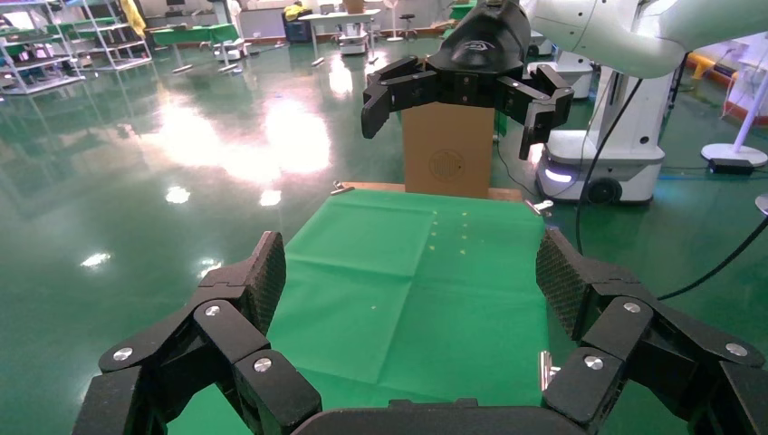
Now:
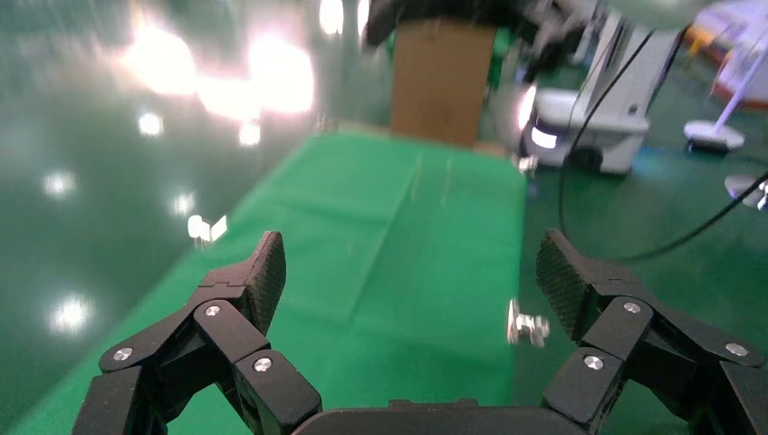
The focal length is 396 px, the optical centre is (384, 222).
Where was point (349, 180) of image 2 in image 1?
[368, 237]
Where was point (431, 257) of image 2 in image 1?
[456, 309]
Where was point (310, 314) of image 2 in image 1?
[338, 377]
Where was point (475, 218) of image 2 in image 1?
[496, 265]
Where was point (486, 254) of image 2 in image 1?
[512, 301]
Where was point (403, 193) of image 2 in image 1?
[422, 245]
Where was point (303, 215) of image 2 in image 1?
[326, 275]
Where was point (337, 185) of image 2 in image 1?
[356, 242]
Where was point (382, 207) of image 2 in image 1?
[403, 261]
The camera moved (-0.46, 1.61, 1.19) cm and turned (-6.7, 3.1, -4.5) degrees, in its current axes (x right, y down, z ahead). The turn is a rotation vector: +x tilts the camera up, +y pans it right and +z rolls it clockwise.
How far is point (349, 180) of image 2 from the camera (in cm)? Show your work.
In image 1: (368, 237)
Lens distortion: small
With the camera's turn undone = (368, 237) rotated by (6.7, -3.1, 4.5) degrees = (347, 188)
Disparity in y = 188 - 180 = 8 px, too small to triangulate
Estimated depth ~ 89.5 cm
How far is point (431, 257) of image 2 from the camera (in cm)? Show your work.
In image 1: (456, 309)
Lens distortion: small
With the camera's turn undone = (456, 309) rotated by (6.7, -3.1, 4.5) degrees = (428, 265)
Disparity in y = 265 - 257 = 8 px, too small to triangulate
Estimated depth ~ 74.9 cm
